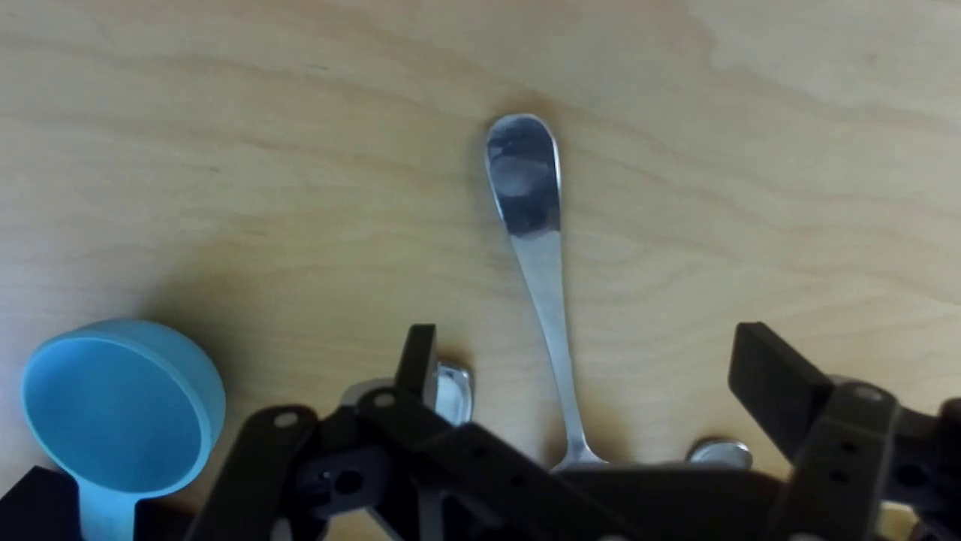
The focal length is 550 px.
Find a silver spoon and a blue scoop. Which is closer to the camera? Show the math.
Silver spoon: at (544, 277), depth ≈ 20.5 cm
Blue scoop: at (120, 405), depth ≈ 23.2 cm
Compare the depths: 20.5 < 23.2
Answer: silver spoon
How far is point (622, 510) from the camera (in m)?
0.081
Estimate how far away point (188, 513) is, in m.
0.266
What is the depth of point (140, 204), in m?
0.207
